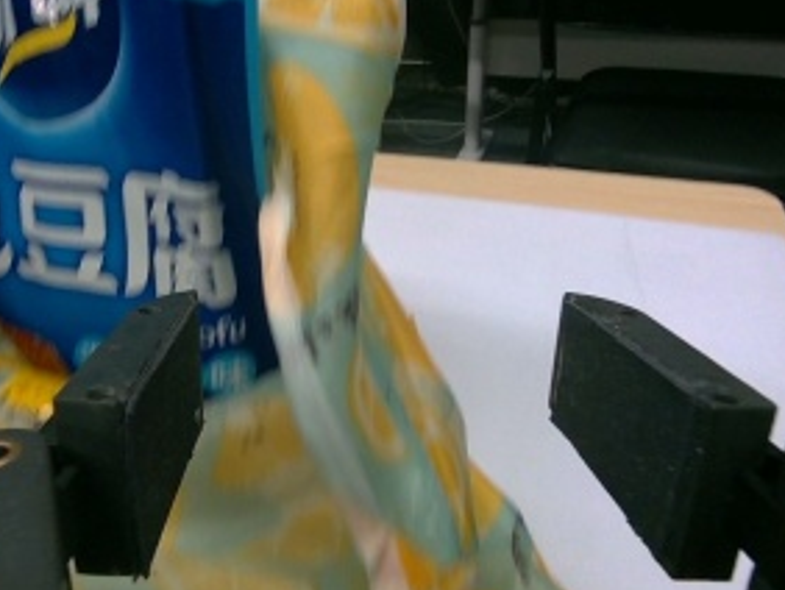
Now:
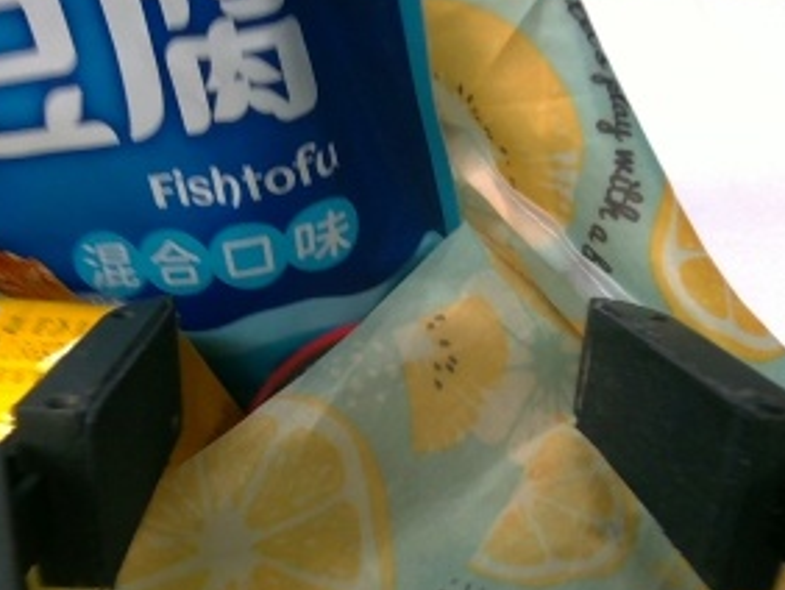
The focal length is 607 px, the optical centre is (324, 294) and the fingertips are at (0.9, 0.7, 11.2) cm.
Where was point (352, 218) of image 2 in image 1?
[251, 364]
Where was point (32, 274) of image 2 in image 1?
[47, 351]
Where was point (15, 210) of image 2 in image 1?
[49, 309]
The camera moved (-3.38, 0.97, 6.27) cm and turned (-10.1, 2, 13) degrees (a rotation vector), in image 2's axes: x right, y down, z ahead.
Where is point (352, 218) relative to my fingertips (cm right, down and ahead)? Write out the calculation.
In image 1: (251, 364)
Lens distortion: small
With the camera's turn undone = (251, 364) rotated by (10.1, -2, -13) degrees = (236, 275)
Parallax in x = 236 - 352 = -116 px
Pixels from centre = 236 - 324 = -88 px
Depth = (focal length * move right - pixels from centre * move ahead) / parallax = (607 * (-3.38) - (-88) * 6.27) / (-116) = (-2051.66 - (-551.76)) / (-116) = -1499.9 / (-116) = 12.9 cm
Right of the camera = (x - centre x) * depth / focal length = (352 - 324) * 12.9 / 607 = 0.6 cm
Down from the camera = (y - centre y) * depth / focal length = (218 - 294) * 12.9 / 607 = -1.6 cm
From the fingertips = (right, down, depth) - fingertips = (0.6, -1.6, 12.9) - (0.9, 0.7, 11.2) = (-0.3, -2.3, 1.7) cm
Would closing now pinch that exact spot? no
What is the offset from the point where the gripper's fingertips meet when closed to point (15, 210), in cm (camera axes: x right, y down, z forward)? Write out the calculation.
In image 1: (49, 309)
Lens distortion: small
With the camera's turn undone = (49, 309) rotated by (10.1, -2, -13) degrees = (21, 267)
Parallax in y = 267 - 210 = 57 px
Pixels from centre = 267 - 294 = -27 px
Depth = (focal length * move down - pixels from centre * move ahead) / parallax = (607 * 0.97 - (-27) * 6.27) / 57 = (588.79 - (-169.29)) / 57 = 758.08 / 57 = 13.3 cm
Right of the camera = (x - centre x) * depth / focal length = (15 - 324) * 13.3 / 607 = -6.8 cm
Down from the camera = (y - centre y) * depth / focal length = (210 - 294) * 13.3 / 607 = -1.8 cm
From the fingertips = (right, down, depth) - fingertips = (-6.8, -1.8, 13.3) - (0.9, 0.7, 11.2) = (-7.7, -2.5, 2.1) cm
Would closing now pinch that exact spot? no
